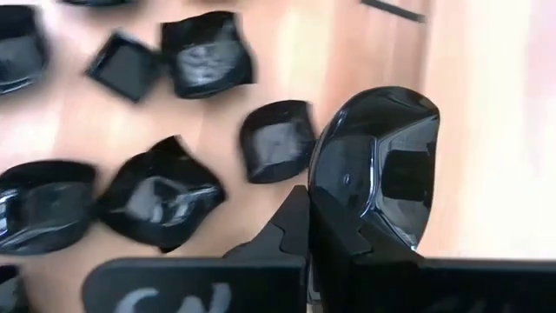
- Would you say point (215,229) sits under 20 cm away from the camera?
- nope
- Would you say point (483,167) sits under 76 cm away from the camera?
- yep
- Would you say point (203,140) sits under 18 cm away from the camera?
- nope
- Would you say point (275,97) sits under 20 cm away from the camera?
- nope
- Would you say point (412,158) sits under 30 cm away from the camera?
- yep
